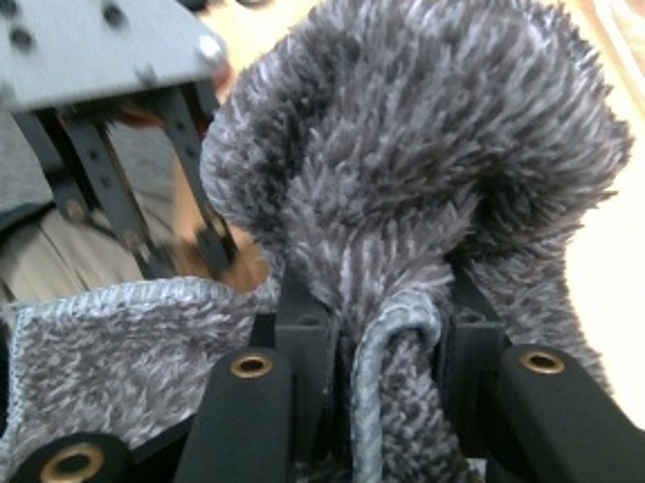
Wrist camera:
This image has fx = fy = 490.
Along the camera's viewing axis, the spot at <441, 367> is 7.9 centimeters out.
The spot at <513, 66> lies at a distance from the spot at <637, 81> of about 29.8 centimeters.
The direct distance between the spot at <441, 367> and the spot at <91, 207> works out to 15.4 centimeters.
